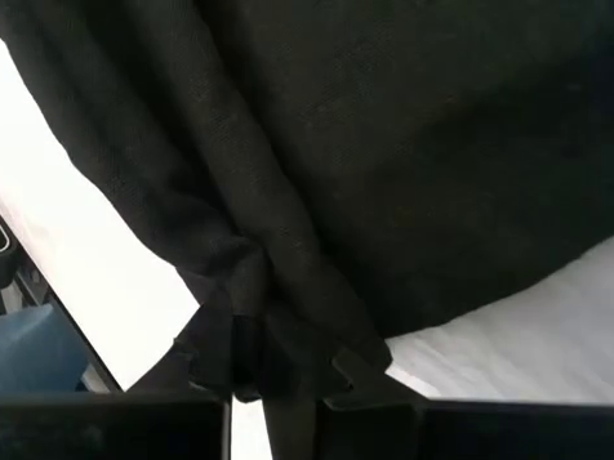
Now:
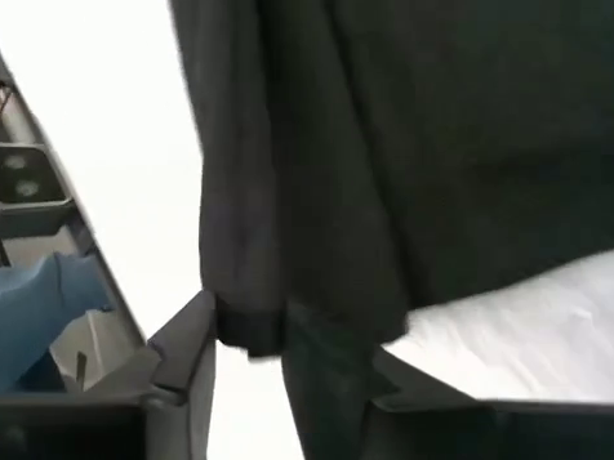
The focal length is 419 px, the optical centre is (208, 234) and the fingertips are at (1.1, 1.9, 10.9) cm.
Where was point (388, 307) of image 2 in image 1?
[354, 319]
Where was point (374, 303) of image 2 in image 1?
[337, 311]
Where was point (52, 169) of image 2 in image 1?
out of view
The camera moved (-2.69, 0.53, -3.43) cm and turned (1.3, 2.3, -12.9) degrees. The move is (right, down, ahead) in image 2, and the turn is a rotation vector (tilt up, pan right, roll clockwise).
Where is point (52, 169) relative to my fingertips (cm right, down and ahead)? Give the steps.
In image 1: out of view, so can't triangulate
Depth ≈ 23.7 cm
Right of the camera = (x - centre x) × depth / focal length = (52 - 208) × 23.7 / 419 = -8.8 cm
Down from the camera = (y - centre y) × depth / focal length = (169 - 234) × 23.7 / 419 = -3.7 cm
Offset = (right, down, depth) - fingertips = (-8.8, -3.7, 23.7) - (1.1, 1.9, 10.9) = (-9.9, -5.6, 12.8) cm
If I closed now, would that point be between the fingertips? no
